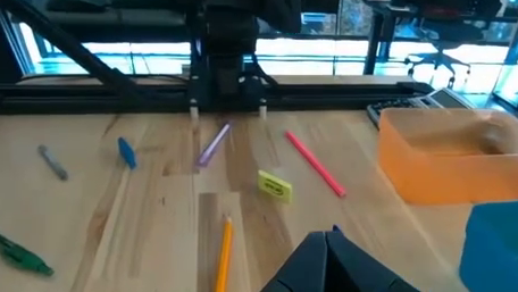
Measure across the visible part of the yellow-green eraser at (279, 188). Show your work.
Actual span ≈ 4.4 cm
Edge pixels: (258, 178), (292, 195)
Span in the image = √((292 − 258)² + (195 − 178)²) = 38 px
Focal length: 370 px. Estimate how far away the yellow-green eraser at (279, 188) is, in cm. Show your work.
Depth = focal length × actual span / span in the image = 370 × 4.4 / 38 = 42.8 cm
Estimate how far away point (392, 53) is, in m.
3.502
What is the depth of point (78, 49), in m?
0.506
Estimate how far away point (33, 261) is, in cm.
30.3
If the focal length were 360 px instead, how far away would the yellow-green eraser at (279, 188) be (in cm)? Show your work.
Depth = focal length × actual span / span in the image = 360 × 4.4 / 38 = 41.7 cm
